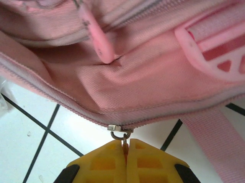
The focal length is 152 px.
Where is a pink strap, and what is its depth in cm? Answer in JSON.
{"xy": [214, 131], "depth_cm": 10.4}
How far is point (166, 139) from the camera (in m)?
0.12
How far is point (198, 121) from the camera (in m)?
0.11
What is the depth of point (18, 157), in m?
0.16
